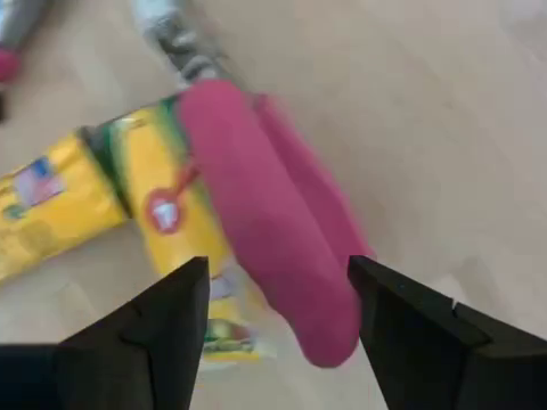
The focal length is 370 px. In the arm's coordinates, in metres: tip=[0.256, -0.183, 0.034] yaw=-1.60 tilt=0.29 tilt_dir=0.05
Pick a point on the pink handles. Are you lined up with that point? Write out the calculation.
Pink handles: pixel (315, 319)
Where the gripper would land: (278, 268)
Error right in the picture ~ 0.008 m
Error up in the picture ~ -0.008 m
Picture right, in the arm's axes = (cos(yaw), sin(yaw)) = (cos(-1.60), sin(-1.60)) = (-0.029, -1.000)
Picture up, in the arm's axes = (-sin(yaw), cos(yaw)) = (1.000, -0.029)
Move = error right * picture right + error up * picture up = 0.008 * (-0.029, -1.000) + (-0.008) * (1.000, -0.029) = (-0.008, -0.008) m
Target = tip + move = (0.256, -0.183) + (-0.008, -0.008) = (0.248, -0.191) m
Distance to move = sqrt((-0.008)**2 + (-0.008)**2) = 0.011 m
Lined up (within 0.02 m)? 0.011 < 0.02, so yes
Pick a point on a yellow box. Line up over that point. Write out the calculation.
Yellow box: pixel (24, 216)
Where the gripper would land: (278, 268)
Error right in the picture ~ -0.085 m
Error up in the picture ~ 0.014 m
Picture right, in the arm's axes = (cos(yaw), sin(yaw)) = (cos(-1.60), sin(-1.60)) = (-0.029, -1.000)
Picture up, in the arm's axes = (-sin(yaw), cos(yaw)) = (1.000, -0.029)
Move = error right * picture right + error up * picture up = -0.085 * (-0.029, -1.000) + 0.014 * (1.000, -0.029) = (0.016, 0.085) m
Target = tip + move = (0.256, -0.183) + (0.016, 0.085) = (0.272, -0.098) m
Distance to move = sqrt(0.016**2 + 0.085**2) = 0.086 m
Lined up to begin with (within 0.02 m)? 0.086 >= 0.02, so no
